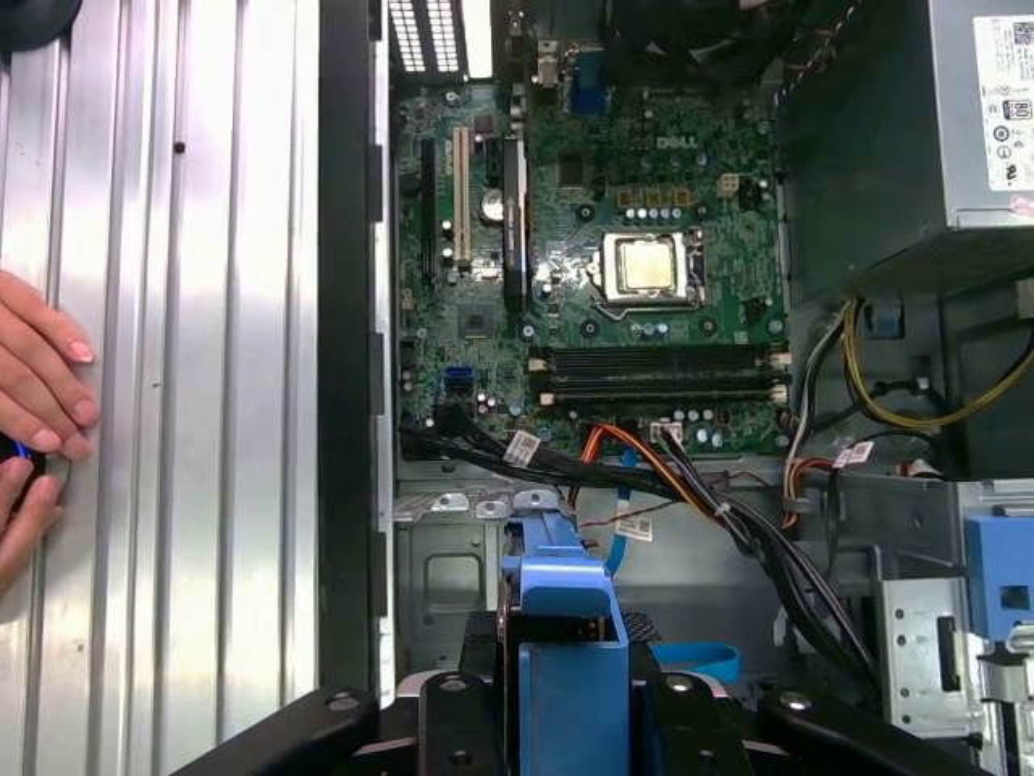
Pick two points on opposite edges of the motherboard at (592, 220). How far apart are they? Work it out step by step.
True size ≈ 21.7 cm
Opposite edges: (592, 78), (592, 419)
Apparent size = 419 - 78 = 341 px
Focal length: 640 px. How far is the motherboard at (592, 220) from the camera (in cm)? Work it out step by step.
Depth = focal length · true size / apparent size = 640 · 21.7 / 341 = 40.7 cm
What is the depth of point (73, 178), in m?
0.433
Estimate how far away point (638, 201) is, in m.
0.418
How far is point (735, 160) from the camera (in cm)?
42.2
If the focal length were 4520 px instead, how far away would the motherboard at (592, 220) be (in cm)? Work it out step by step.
Depth = focal length · true size / apparent size = 4520 · 21.7 / 341 = 287.6 cm
